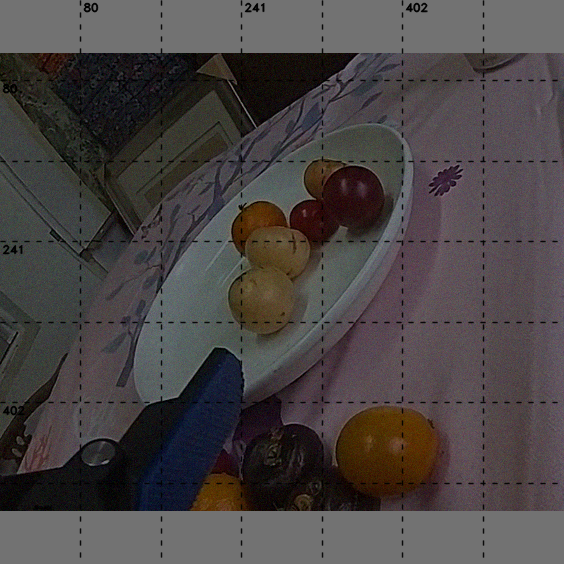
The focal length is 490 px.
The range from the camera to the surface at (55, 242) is 151.3 centimetres.
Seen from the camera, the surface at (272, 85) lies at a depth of 122.9 centimetres.
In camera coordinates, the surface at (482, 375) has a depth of 18.7 centimetres.
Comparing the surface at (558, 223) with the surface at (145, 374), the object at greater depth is the surface at (145, 374).
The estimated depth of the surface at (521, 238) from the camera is 21.4 centimetres.
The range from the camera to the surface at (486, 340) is 19.7 centimetres.
